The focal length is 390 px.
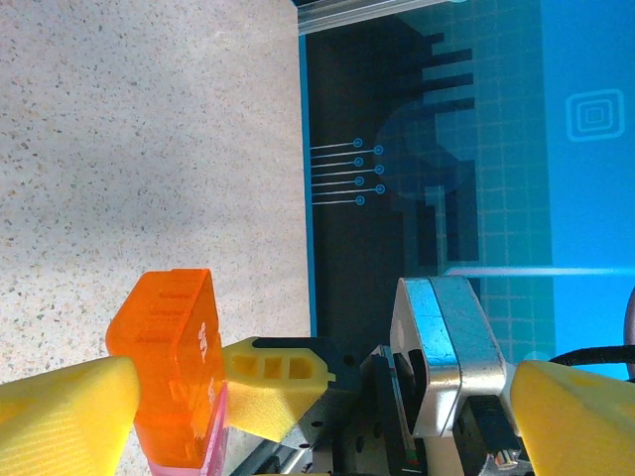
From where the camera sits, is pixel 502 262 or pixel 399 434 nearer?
pixel 399 434

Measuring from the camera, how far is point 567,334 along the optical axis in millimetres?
615

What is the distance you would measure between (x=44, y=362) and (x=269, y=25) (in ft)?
1.804

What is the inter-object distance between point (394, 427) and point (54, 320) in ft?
0.792

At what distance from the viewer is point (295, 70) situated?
27.20 inches

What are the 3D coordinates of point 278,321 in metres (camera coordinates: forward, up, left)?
(0.583, -0.127, 0.059)

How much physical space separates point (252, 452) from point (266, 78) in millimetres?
528

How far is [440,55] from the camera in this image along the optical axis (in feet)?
2.231

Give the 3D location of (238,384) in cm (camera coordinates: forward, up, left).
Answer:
(15.9, -6.1, 3.3)

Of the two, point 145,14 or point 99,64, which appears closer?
point 99,64

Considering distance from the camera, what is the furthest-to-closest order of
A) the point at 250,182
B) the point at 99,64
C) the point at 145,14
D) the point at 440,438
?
the point at 250,182
the point at 145,14
the point at 99,64
the point at 440,438

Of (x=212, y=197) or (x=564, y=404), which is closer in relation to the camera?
(x=564, y=404)

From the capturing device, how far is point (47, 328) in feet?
0.850

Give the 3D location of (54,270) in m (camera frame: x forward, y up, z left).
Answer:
(0.266, -0.023, 0.183)

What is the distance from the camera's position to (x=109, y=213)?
0.311 metres

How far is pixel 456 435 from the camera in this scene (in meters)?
0.114

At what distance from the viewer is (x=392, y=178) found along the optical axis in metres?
0.709

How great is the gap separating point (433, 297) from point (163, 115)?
34.0 centimetres

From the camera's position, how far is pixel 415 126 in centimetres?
69.5

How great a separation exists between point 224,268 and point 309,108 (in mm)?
434

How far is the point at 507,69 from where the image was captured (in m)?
0.644

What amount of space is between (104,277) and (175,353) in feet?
0.797

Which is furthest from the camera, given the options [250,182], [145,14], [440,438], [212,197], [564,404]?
[250,182]
